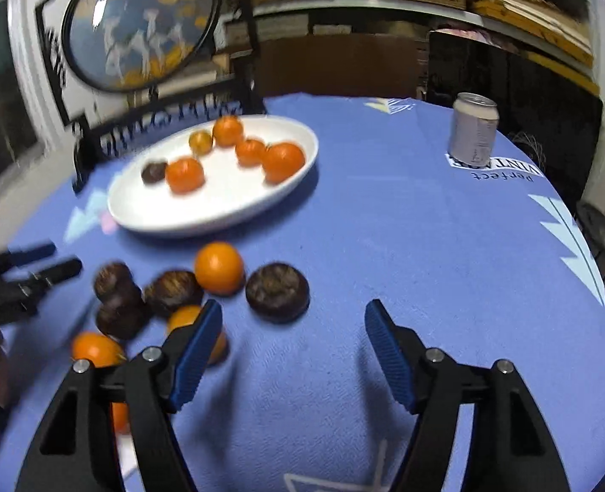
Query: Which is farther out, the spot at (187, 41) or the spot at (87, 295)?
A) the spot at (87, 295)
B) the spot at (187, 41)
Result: B
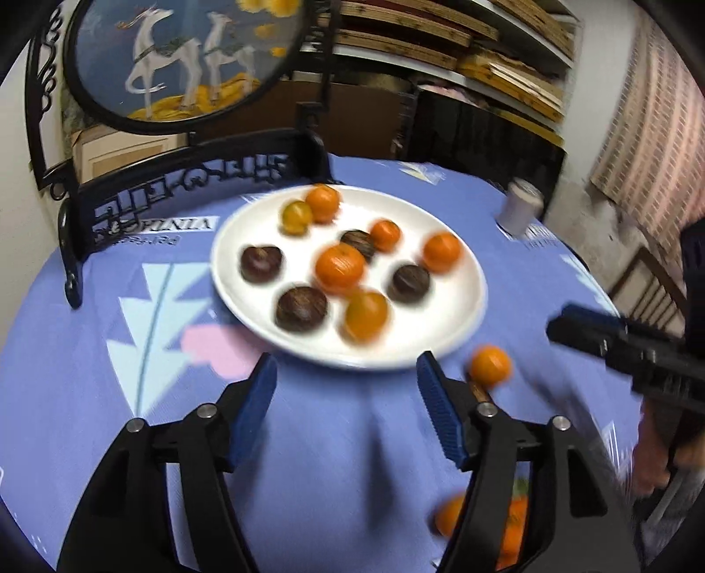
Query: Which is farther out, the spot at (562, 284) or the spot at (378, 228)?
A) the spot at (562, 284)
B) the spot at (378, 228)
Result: A
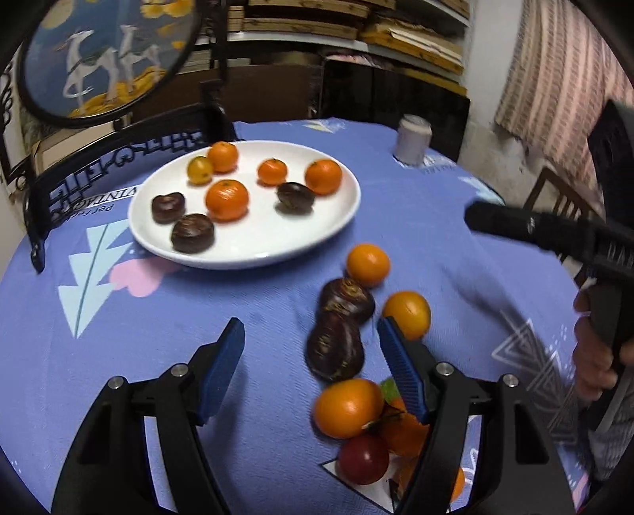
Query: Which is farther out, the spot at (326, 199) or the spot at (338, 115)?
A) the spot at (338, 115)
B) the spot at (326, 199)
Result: A
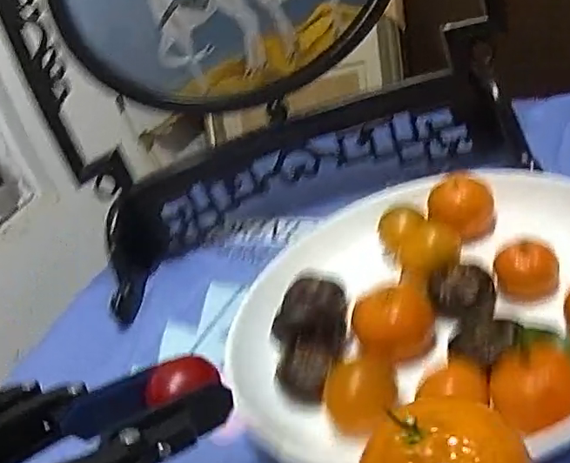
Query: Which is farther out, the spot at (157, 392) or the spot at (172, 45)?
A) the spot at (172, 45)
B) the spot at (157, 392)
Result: A
